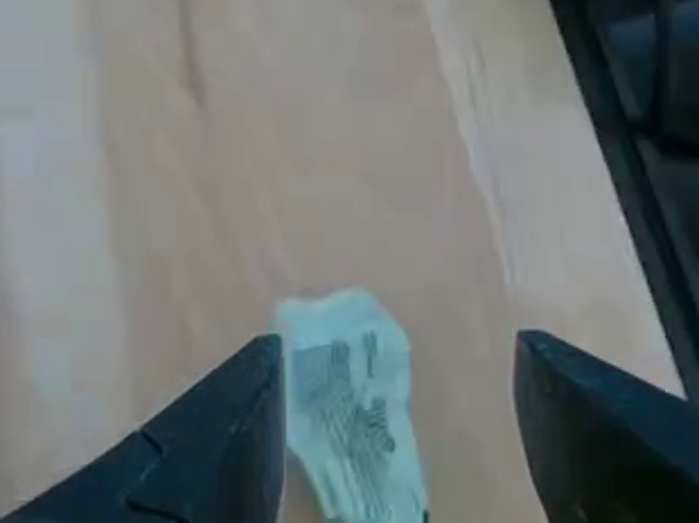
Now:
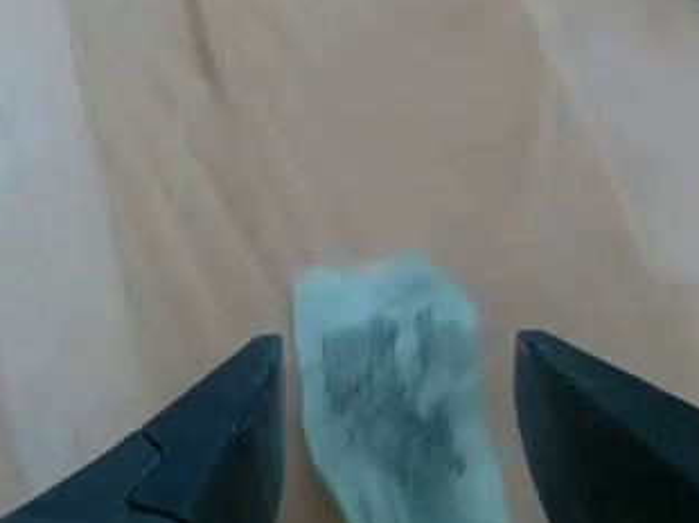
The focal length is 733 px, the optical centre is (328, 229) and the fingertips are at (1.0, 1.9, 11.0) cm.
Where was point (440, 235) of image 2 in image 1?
[368, 257]
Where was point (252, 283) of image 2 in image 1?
[231, 285]
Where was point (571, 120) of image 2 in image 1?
[468, 170]
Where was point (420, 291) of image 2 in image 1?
[366, 318]
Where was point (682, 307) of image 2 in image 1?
[532, 316]
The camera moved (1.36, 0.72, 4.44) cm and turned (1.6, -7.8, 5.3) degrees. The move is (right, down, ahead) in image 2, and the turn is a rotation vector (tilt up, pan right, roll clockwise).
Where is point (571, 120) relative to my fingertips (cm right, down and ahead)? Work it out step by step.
Same point in image 1: (468, 170)
Lens distortion: small
Without the rotation = (468, 170) rotated by (-1.6, 7.8, -5.3) degrees = (569, 171)
Parallax in y = 171 - 120 = 51 px
Pixels from centre = 171 - 229 = -58 px
Depth = (focal length * move down - pixels from centre * move ahead) / parallax = (733 * 0.72 - (-58) * 4.44) / 51 = (527.76 - (-257.52)) / 51 = 785.28 / 51 = 15.4 cm
Right of the camera = (x - centre x) * depth / focal length = (571 - 328) * 15.4 / 733 = 5.1 cm
Down from the camera = (y - centre y) * depth / focal length = (120 - 229) * 15.4 / 733 = -2.3 cm
From the fingertips = (right, down, depth) - fingertips = (5.1, -2.3, 15.4) - (1.0, 1.9, 11.0) = (4.1, -4.2, 4.4) cm
Would the fingertips close on that exact spot? no
